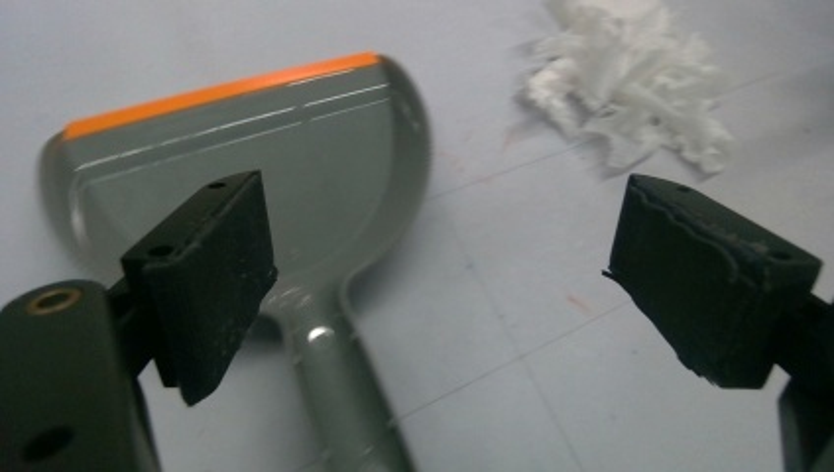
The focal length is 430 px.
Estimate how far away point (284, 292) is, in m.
0.197
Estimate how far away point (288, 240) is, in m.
0.208
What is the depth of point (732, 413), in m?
0.194
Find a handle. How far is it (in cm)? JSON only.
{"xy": [349, 408], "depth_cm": 17.6}
